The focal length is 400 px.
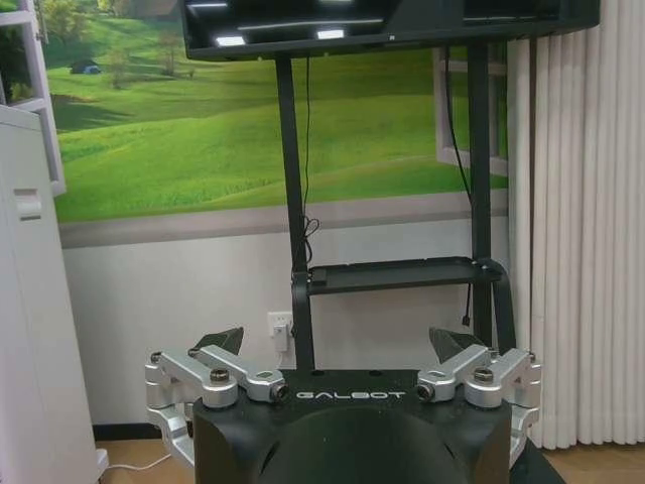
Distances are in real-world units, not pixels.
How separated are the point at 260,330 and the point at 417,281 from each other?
0.591 m

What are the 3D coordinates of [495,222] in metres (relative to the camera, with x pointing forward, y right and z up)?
(1.220, 0.551, 0.069)

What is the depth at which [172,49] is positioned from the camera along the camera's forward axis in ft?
3.872

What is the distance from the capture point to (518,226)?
3.568 ft

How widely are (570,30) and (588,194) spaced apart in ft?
1.354

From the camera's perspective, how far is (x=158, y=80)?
119.5 cm

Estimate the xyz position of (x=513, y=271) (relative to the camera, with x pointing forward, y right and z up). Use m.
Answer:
(1.135, 0.566, -0.078)

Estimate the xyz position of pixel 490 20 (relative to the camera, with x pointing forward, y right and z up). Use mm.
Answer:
(912, 403, 522)

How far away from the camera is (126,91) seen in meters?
1.204

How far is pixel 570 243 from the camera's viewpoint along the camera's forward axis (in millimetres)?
1077

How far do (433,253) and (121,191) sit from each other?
1.009m

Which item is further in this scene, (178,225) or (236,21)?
(178,225)

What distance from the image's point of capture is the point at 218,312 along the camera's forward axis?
51.32 inches

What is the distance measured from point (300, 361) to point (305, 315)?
119 mm

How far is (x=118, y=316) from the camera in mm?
1320

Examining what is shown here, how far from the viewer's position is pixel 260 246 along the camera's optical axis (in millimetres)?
1263

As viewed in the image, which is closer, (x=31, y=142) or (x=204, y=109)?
(x=31, y=142)

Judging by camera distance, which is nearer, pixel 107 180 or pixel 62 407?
pixel 62 407

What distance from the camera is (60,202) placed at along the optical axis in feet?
4.134

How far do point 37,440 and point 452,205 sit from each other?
1247mm

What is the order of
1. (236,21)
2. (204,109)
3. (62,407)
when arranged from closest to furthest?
(236,21)
(62,407)
(204,109)

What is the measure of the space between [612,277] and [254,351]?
3.556 ft

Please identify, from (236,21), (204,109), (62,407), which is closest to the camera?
(236,21)
